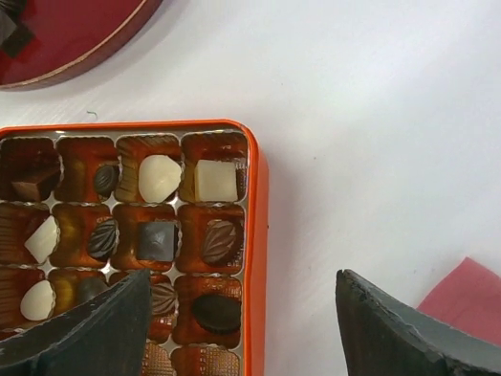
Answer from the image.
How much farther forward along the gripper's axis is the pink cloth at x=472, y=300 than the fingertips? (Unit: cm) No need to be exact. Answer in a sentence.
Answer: Ignoring sideways offset, the pink cloth at x=472, y=300 is ahead of the fingertips along the tool axis by 5 cm.
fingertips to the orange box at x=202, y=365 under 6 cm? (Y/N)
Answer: N
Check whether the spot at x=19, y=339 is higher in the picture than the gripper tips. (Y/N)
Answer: N.
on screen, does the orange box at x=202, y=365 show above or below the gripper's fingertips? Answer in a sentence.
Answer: The orange box at x=202, y=365 appears below the gripper's fingertips in the image.
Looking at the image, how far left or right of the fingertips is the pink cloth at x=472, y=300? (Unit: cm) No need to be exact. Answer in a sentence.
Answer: Taken left-right from the claw, the pink cloth at x=472, y=300 is located 14 cm to the right.
